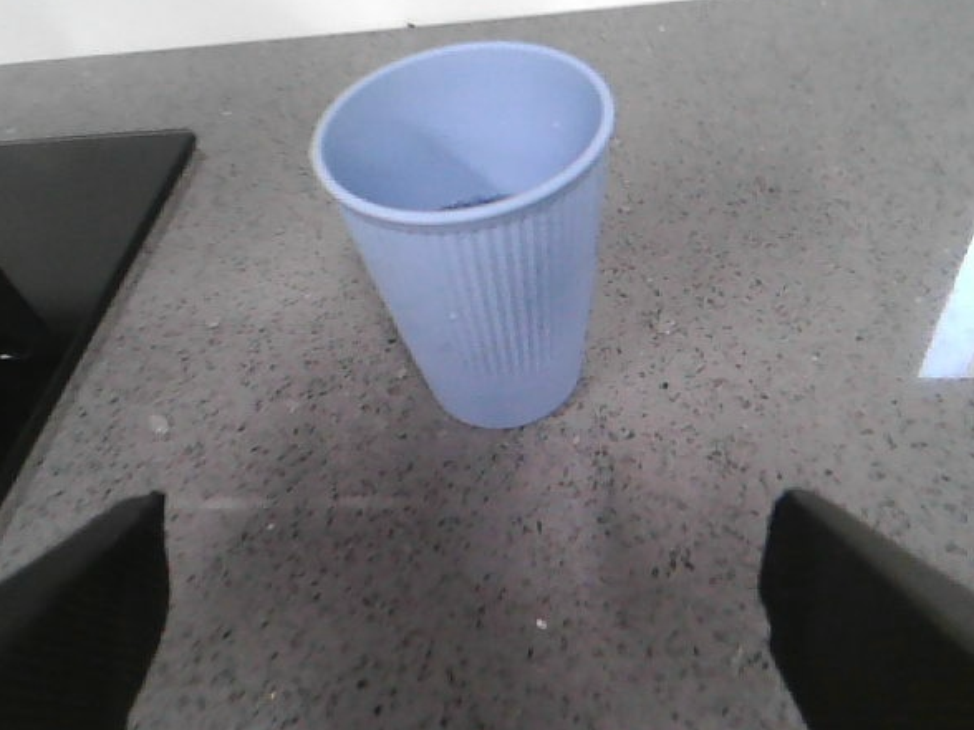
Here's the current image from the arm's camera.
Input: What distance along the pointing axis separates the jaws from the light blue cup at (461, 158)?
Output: About 17.0cm, forward only.
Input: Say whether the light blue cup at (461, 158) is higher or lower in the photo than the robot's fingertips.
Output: In the photo, the light blue cup at (461, 158) appears higher than the robot's fingertips.
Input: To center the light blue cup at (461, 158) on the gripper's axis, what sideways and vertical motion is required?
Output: The gripper should go 0.3cm to the left and 3.1cm up.
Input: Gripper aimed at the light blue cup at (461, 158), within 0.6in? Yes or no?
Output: no
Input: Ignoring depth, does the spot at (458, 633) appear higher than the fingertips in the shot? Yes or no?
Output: No.
